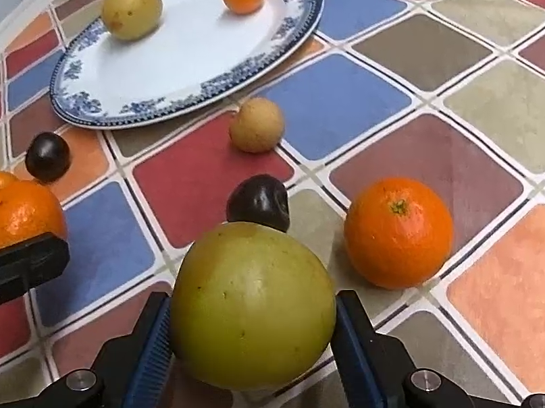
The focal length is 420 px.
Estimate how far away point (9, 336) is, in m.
0.177
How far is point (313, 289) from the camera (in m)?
0.104
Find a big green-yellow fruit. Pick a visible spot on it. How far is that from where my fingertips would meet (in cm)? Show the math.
Where the fingertips would meet: pixel (255, 304), depth: about 12.9 cm
Big green-yellow fruit: pixel (253, 305), depth: about 9.8 cm
Forward = object depth - fingertip depth = 9.8 - 12.9 = -3.1 cm
Right of the fingertips: about -0.1 cm
Down from the fingertips: about -0.8 cm
Total distance = sqrt(forward^2 + right^2 + down^2) = sqrt((-3.1)^2 + (-0.1)^2 + (-0.8)^2) = 3.2 cm
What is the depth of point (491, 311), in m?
0.132
